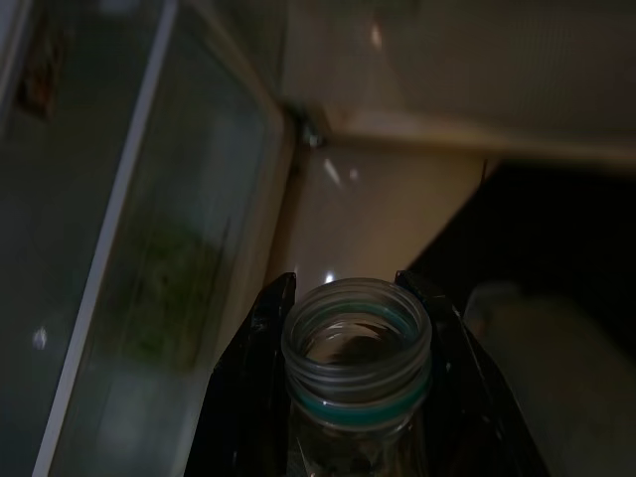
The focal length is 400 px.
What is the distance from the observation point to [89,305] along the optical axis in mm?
285

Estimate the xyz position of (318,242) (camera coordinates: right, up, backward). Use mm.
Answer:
(-2, -5, -532)

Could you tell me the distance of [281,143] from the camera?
1.731 ft

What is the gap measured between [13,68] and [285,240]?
0.34 meters

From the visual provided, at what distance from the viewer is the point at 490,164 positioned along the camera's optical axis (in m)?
0.51

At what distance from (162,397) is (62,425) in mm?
128

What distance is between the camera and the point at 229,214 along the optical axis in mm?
462

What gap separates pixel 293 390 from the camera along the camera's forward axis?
70mm

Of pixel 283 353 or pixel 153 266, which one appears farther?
pixel 153 266

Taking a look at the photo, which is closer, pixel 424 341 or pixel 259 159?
pixel 424 341

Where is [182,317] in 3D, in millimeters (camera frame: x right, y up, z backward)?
(-144, -82, -414)

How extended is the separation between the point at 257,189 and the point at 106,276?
240 millimetres

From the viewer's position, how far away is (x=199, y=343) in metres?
0.44

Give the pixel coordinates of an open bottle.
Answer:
(355, 348)

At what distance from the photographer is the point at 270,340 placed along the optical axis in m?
0.07

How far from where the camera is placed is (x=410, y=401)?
7.0 centimetres

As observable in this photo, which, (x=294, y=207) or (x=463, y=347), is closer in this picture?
(x=463, y=347)
